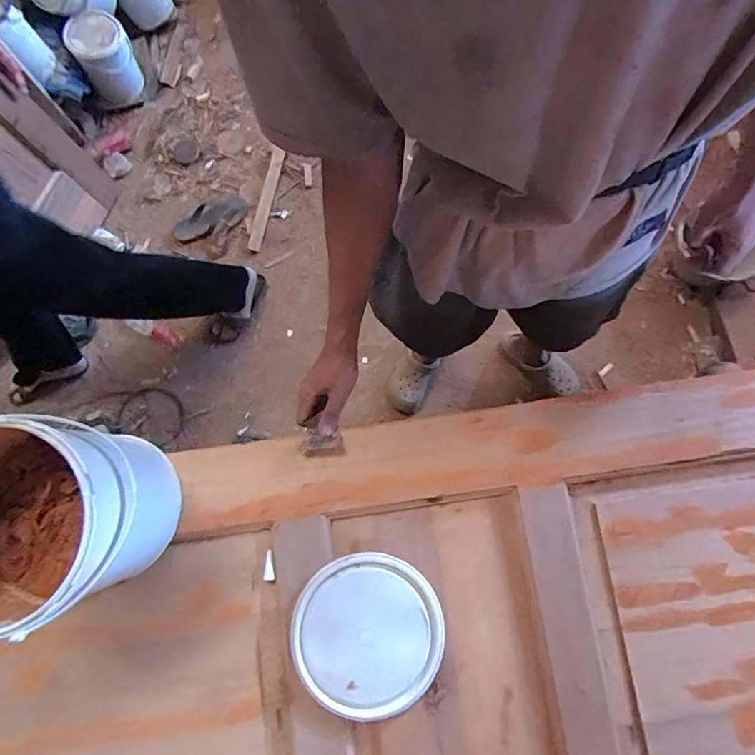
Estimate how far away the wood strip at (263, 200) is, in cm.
155.8
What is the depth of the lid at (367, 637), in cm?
54.0
